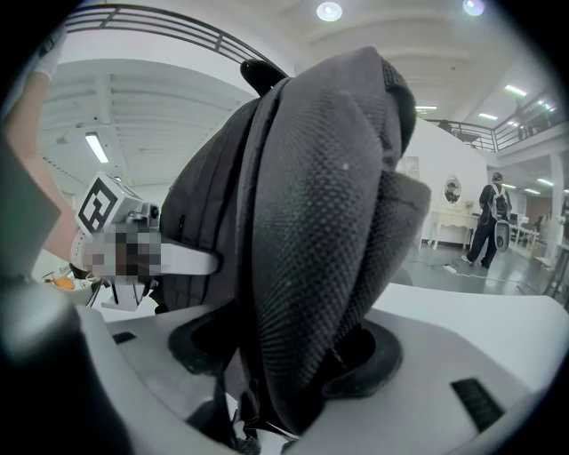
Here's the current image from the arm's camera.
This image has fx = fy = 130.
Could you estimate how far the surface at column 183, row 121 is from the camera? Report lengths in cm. 134.4 centimeters.
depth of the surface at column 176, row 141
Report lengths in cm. 168.7 centimeters.
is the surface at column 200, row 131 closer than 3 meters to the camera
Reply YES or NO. YES.
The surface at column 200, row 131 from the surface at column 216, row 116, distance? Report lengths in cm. 41.9 centimeters.
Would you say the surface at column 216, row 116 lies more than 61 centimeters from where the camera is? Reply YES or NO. YES.
